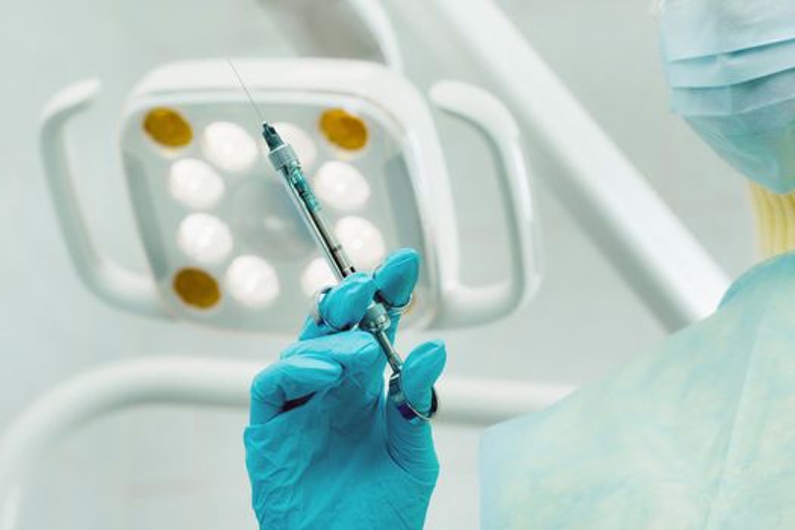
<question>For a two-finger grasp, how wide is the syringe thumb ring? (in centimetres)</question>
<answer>2.7</answer>
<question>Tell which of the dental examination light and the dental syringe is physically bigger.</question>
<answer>dental examination light</answer>
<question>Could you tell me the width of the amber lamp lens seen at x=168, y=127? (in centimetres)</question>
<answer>3.0</answer>
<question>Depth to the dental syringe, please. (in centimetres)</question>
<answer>87.9</answer>
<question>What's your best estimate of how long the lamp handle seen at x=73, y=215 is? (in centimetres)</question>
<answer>13.6</answer>
